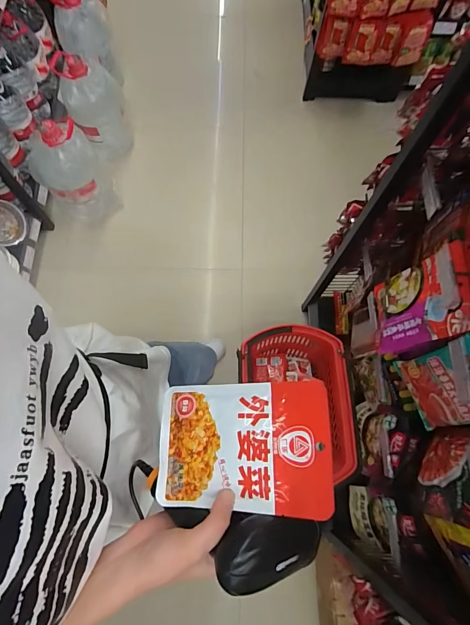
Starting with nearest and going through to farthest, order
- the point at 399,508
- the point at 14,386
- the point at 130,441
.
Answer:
the point at 14,386, the point at 130,441, the point at 399,508

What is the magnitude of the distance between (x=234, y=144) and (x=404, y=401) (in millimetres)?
1601

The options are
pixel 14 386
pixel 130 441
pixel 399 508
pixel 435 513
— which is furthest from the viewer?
pixel 399 508

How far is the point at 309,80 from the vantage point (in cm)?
185.2

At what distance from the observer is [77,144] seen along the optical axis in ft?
4.353

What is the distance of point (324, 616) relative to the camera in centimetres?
106.0

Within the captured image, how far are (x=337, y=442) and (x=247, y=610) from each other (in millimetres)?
1339

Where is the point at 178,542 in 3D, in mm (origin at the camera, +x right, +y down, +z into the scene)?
(-49, 199, 301)

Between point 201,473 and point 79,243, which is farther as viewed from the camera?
point 79,243

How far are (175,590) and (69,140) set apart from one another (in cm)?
204.4

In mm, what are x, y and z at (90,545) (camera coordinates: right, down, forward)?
(-122, 197, 293)

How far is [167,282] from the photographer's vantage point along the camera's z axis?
154.0 centimetres

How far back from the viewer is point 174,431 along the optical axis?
0.361 m

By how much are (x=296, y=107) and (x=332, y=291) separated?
3.760 ft

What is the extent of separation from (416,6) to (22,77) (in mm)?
1687

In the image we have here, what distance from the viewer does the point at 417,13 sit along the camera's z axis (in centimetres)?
147.1

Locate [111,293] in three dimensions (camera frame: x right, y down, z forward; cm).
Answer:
(-51.9, -7.7, 146.7)

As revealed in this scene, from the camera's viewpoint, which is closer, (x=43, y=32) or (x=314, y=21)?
(x=43, y=32)

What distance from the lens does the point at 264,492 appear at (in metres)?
0.318

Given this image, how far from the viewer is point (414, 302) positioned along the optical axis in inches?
28.56

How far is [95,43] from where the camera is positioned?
169.1 centimetres

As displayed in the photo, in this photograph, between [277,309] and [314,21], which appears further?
[314,21]

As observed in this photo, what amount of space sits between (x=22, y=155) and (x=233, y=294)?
109.5 cm
